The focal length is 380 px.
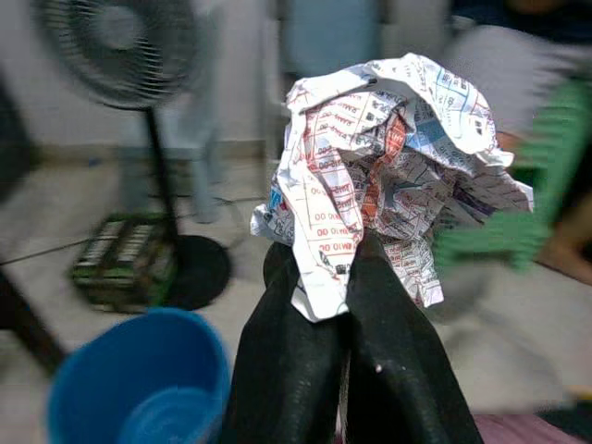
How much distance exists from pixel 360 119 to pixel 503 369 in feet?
3.252

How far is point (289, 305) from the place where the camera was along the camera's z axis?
2.38 inches

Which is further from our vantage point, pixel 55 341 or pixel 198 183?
pixel 198 183

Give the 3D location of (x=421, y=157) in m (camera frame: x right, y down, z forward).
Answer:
(0.032, -0.015, 0.094)

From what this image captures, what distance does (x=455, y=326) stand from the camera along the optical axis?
957mm

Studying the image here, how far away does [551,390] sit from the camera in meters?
0.842

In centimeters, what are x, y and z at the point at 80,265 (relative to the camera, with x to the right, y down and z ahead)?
(-52.3, 11.1, 91.8)

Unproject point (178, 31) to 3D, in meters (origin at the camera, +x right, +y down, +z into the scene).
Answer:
(-0.196, -0.316, 0.633)

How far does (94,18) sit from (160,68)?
0.388 feet

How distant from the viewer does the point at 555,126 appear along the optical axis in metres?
0.881

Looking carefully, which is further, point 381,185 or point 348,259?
point 381,185

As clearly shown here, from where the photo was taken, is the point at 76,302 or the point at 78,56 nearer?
the point at 78,56

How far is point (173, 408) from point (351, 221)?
34.54 inches

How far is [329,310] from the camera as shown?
0.060 meters

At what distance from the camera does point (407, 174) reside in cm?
10.1

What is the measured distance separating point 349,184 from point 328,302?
0.029m

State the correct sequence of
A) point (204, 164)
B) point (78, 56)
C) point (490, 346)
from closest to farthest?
point (78, 56)
point (490, 346)
point (204, 164)

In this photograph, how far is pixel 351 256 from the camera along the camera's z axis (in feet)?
0.225

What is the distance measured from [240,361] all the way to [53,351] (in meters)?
0.897

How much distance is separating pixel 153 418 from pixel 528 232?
102.4cm

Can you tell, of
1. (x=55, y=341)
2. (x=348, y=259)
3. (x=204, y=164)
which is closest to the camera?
(x=348, y=259)

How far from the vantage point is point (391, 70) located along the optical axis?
88mm

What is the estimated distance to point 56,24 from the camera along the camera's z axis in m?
0.591
